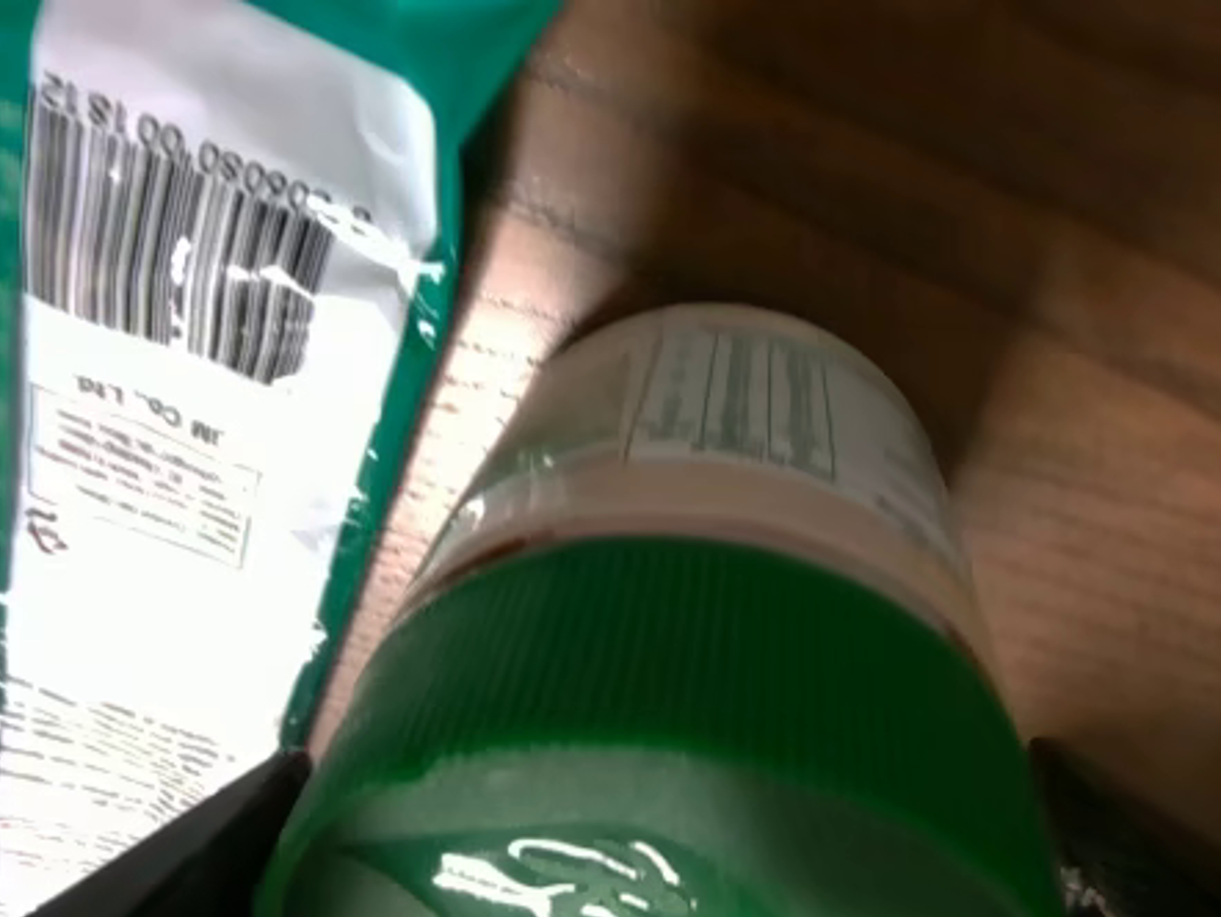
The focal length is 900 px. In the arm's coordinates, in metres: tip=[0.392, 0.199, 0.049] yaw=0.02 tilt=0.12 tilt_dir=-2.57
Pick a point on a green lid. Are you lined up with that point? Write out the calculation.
Green lid: at (672, 785)
Spot straight below the gripper: (693, 535)
Offset right in the picture ≈ 0.005 m (as if seen from straight overhead; perspective puts the point's pixel left of the landing spot)
Offset up in the picture ≈ 0.029 m (as if seen from straight overhead; perspective puts the point's pixel below the landing spot)
Picture right, in the arm's axes = (cos(yaw), sin(yaw)) = (cos(0.02), sin(0.02)) = (1.000, 0.020)
Picture up, in the arm's axes = (-sin(yaw), cos(yaw)) = (-0.020, 1.000)
Move = offset right × picture right + offset up × picture up = 0.005 × (1.000, 0.020) + 0.029 × (-0.020, 1.000) = (0.004, 0.029) m
Target = tip + move = (0.392, 0.199) + (0.004, 0.029) = (0.396, 0.228) m
Distance to move = √(0.004² + 0.029²) = 0.029 m
Lined up (within 0.02 m)? 0.029 ≥ 0.02, so no
